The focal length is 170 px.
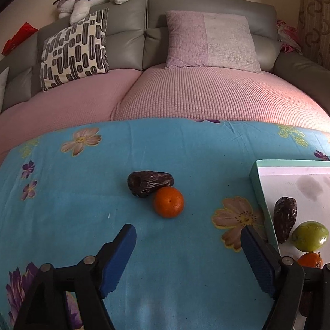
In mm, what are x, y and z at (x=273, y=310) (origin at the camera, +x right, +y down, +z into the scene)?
(38, 53, 33)

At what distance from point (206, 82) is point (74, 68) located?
0.595 m

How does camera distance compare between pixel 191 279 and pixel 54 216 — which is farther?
pixel 54 216

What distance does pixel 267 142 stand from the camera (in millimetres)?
268

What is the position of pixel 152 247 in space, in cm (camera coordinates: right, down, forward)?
(-1.5, 8.9, 16.7)

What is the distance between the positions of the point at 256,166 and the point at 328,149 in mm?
273

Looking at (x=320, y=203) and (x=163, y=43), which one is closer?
(x=320, y=203)

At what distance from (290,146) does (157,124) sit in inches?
10.44

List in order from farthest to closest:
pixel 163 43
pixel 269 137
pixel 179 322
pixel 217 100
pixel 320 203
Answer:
pixel 163 43 → pixel 217 100 → pixel 269 137 → pixel 320 203 → pixel 179 322

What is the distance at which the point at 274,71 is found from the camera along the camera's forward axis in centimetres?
66.5

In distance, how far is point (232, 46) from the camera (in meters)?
0.524

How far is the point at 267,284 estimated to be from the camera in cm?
5.4

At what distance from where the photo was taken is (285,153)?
0.248 metres

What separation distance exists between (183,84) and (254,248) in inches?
18.54

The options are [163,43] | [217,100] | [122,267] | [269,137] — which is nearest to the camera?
[122,267]

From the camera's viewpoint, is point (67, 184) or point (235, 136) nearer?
point (67, 184)

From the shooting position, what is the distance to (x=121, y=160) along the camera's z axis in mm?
259

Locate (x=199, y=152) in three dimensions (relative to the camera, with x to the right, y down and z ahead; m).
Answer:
(0.054, -0.021, 0.260)

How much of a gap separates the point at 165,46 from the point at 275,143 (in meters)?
0.724

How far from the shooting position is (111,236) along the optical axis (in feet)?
0.584

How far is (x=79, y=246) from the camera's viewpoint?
0.553 ft

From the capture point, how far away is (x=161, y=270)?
0.486 ft

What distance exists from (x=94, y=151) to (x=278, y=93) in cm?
54.3
